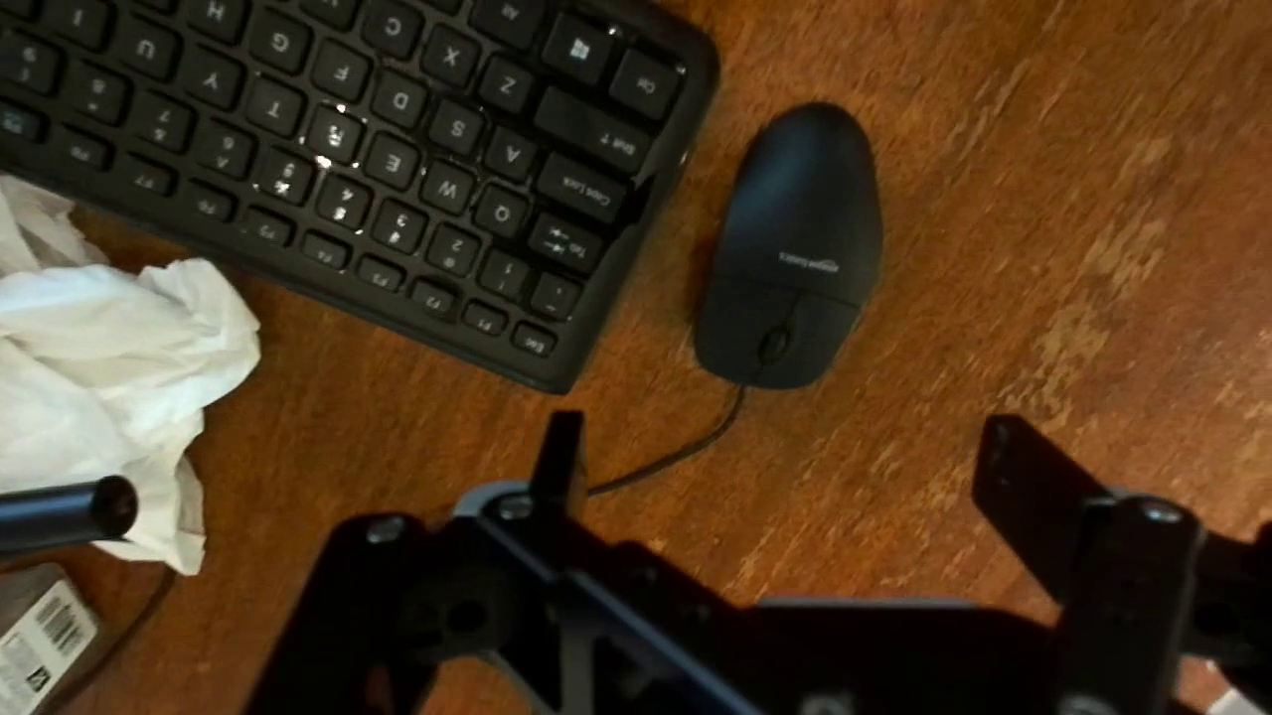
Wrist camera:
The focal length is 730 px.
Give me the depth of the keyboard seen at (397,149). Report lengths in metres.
about 0.235 metres

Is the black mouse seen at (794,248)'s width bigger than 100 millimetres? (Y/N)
N

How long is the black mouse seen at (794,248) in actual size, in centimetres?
about 10.6 centimetres

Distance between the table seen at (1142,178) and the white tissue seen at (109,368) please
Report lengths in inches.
about 15.4 inches

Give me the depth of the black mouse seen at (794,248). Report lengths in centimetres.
about 24.9 centimetres

